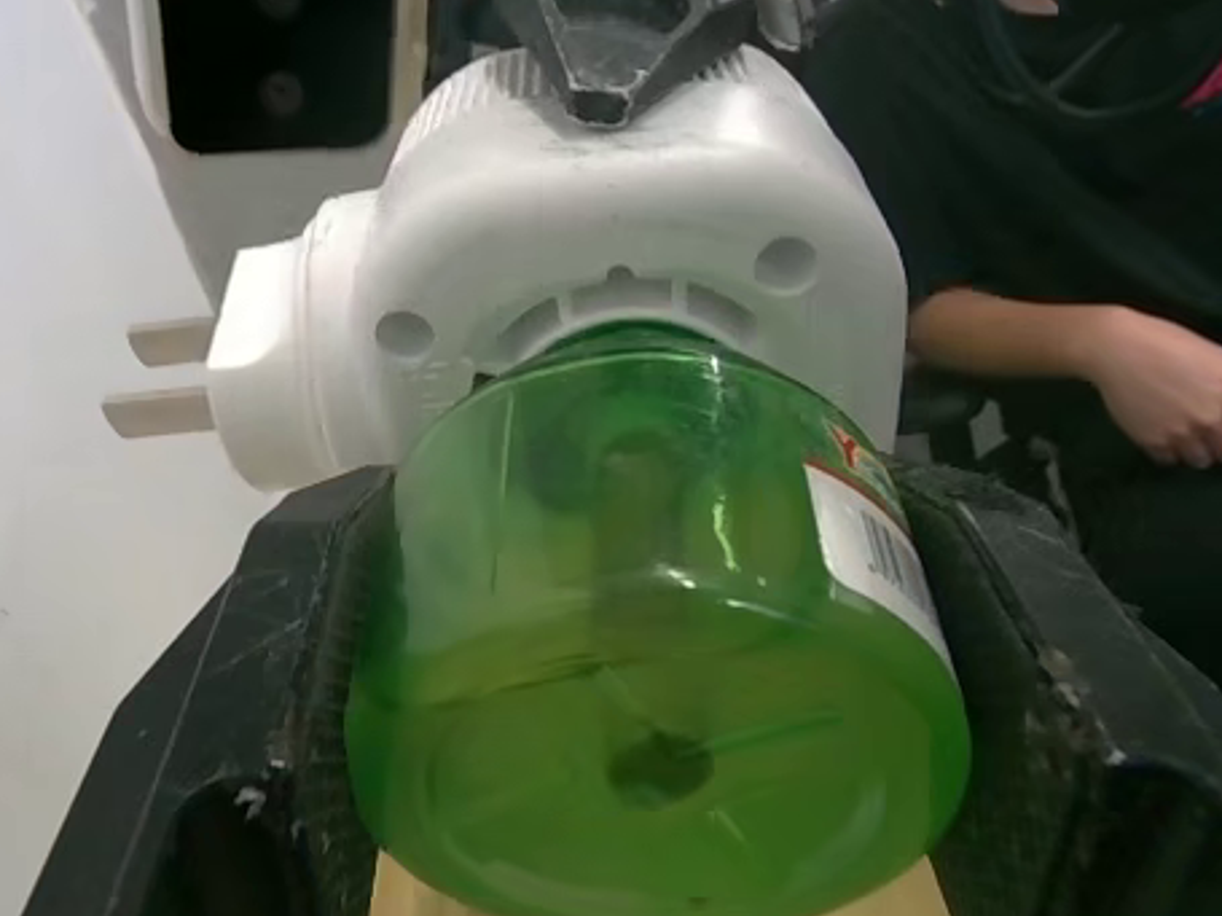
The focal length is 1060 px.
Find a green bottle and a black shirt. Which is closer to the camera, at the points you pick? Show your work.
Green bottle: pixel (653, 707), depth ≈ 7.1 cm
Black shirt: pixel (1191, 216), depth ≈ 86.6 cm
Depths: 7.1 < 86.6
Closer to the camera: green bottle
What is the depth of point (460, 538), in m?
0.077
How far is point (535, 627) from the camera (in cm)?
6.8
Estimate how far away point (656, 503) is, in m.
0.072
